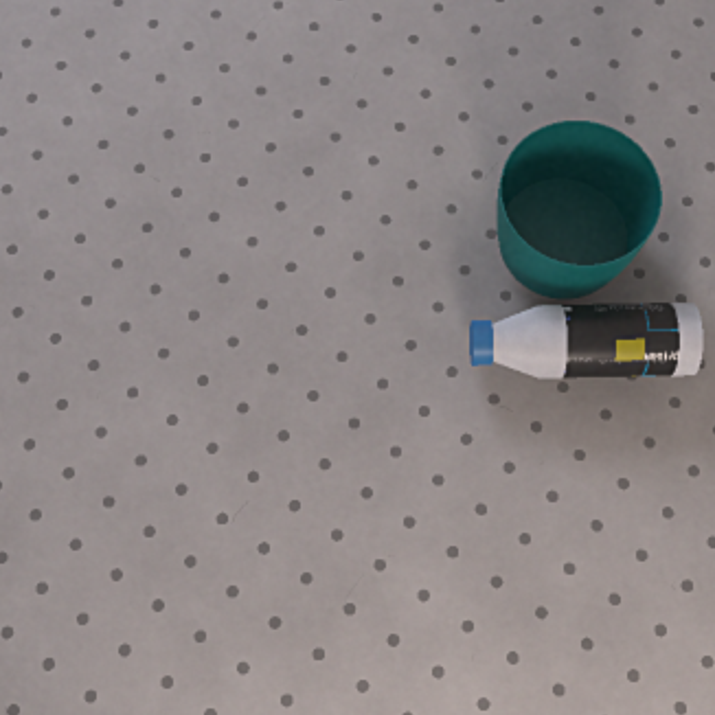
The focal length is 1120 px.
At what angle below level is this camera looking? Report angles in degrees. 72°
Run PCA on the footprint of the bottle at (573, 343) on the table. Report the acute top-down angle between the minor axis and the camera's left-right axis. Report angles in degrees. 89°
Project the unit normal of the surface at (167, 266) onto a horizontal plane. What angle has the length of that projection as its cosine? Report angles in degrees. 90°
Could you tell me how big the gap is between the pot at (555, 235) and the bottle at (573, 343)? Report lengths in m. 0.010m
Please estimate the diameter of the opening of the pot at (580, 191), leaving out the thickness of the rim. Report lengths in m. 0.102m
